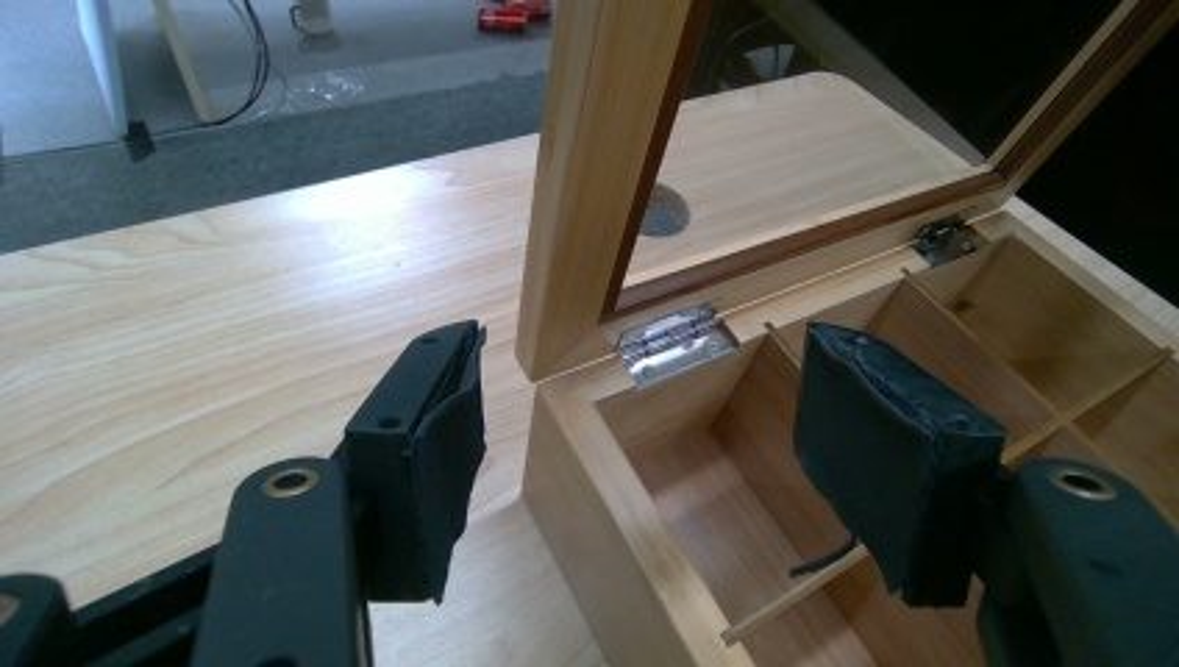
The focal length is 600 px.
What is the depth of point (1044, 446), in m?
0.195
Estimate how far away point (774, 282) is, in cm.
20.4
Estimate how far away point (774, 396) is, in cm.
20.6
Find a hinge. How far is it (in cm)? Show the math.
Location: (674, 340)
Opposite edges: (665, 318), (686, 367)
Apparent size = √((686 − 665)² + (367 − 318)²) = 53 px
Physical size ≈ 1.6 cm
Distance from the camera = focal length × physical size / apparent size = 600 × 1.6 / 53 = 18.1 cm
